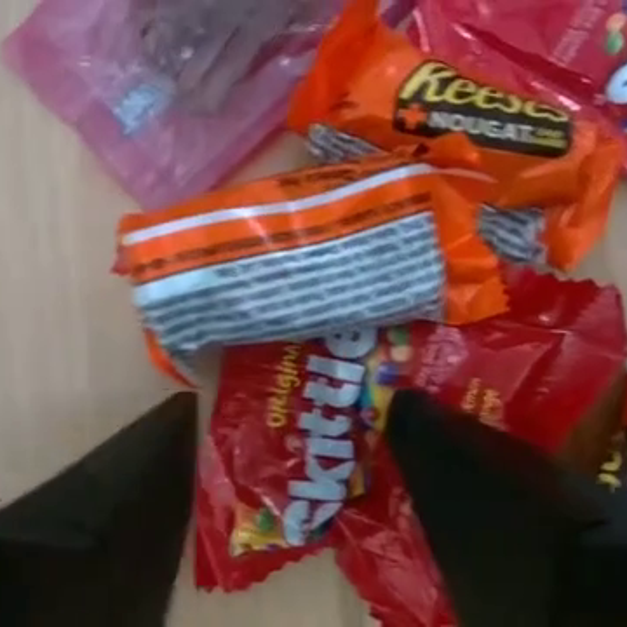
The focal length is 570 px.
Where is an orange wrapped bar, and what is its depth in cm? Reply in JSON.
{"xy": [303, 258], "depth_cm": 7.8}
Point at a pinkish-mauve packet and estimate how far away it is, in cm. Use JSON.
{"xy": [175, 63], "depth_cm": 10.3}
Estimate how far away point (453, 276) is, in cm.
8.4
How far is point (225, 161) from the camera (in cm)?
10.2
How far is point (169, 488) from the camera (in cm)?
8.2
